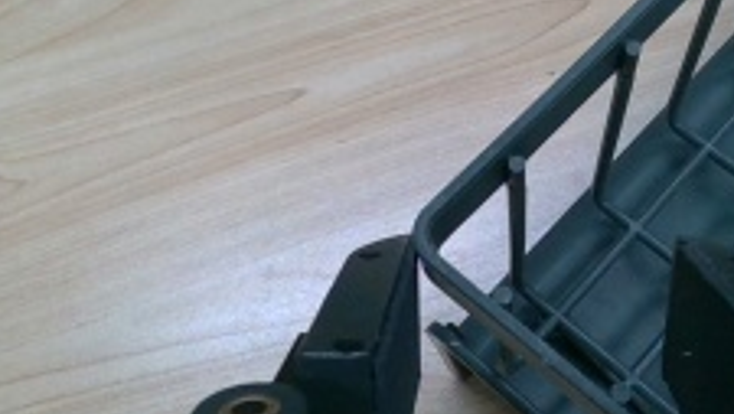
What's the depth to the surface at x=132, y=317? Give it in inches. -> 8.5
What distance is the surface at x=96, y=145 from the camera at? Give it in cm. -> 24.3
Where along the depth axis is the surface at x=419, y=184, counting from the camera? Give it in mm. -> 216
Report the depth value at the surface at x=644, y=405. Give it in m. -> 0.172
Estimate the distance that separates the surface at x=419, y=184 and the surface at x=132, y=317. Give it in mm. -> 92
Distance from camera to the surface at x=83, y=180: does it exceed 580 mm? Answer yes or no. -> no
